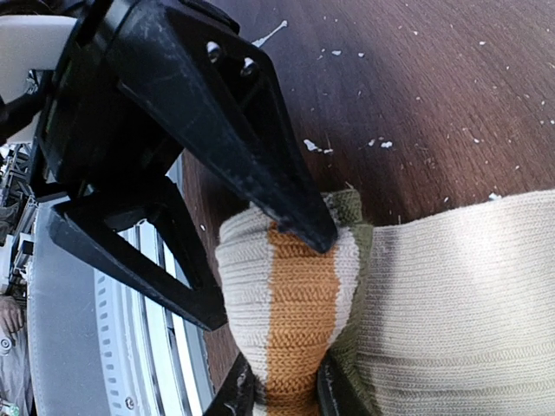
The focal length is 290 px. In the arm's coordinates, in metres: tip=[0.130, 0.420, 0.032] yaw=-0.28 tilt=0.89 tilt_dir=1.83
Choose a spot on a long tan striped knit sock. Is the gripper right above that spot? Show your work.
Long tan striped knit sock: pixel (288, 294)
Where the gripper would land: (316, 353)
Offset right in the picture ≈ 0.014 m (measured in the arm's xy plane; from this camera angle, the point appears left of the landing spot)
Offset up in the picture ≈ 0.025 m
Picture right, in the arm's axes = (cos(yaw), sin(yaw)) = (cos(-0.28), sin(-0.28)) = (0.961, -0.276)
Picture up, in the arm's axes = (-sin(yaw), cos(yaw)) = (0.276, 0.961)
Move = offset right × picture right + offset up × picture up = 0.014 × (0.961, -0.276) + 0.025 × (0.276, 0.961) = (0.020, 0.020) m
New position = tip + move = (0.130, 0.420) + (0.020, 0.020) = (0.150, 0.440) m
Length of the move = √(0.020² + 0.020²) = 0.028 m
Lined up (within 0.02 m)? 0.028 ≥ 0.02, so no
